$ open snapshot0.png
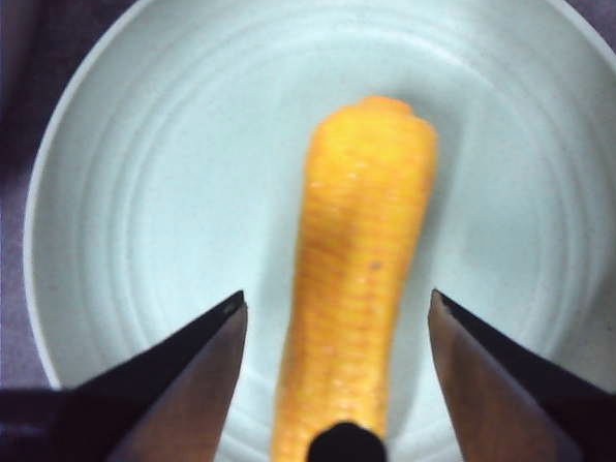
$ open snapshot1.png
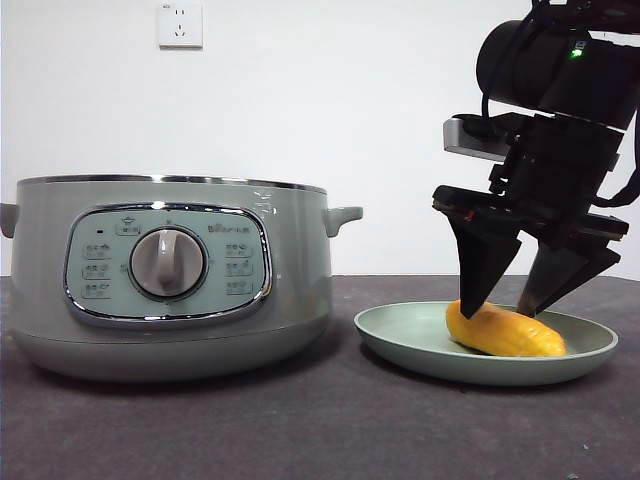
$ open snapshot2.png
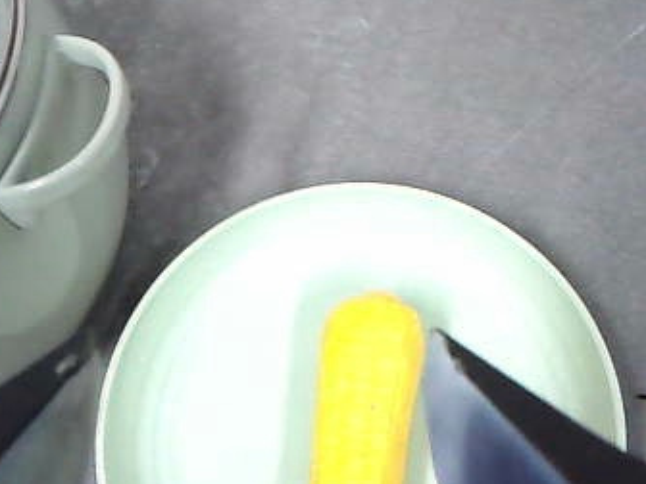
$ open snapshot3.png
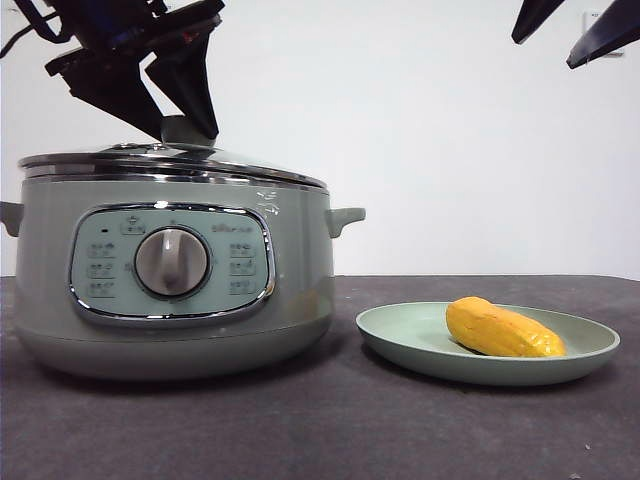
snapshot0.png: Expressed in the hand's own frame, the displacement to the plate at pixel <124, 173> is 8 cm to the left, 3 cm up and 5 cm forward.
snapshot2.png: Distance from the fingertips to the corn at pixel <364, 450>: 19 cm.
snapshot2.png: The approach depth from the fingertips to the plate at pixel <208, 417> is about 19 cm.
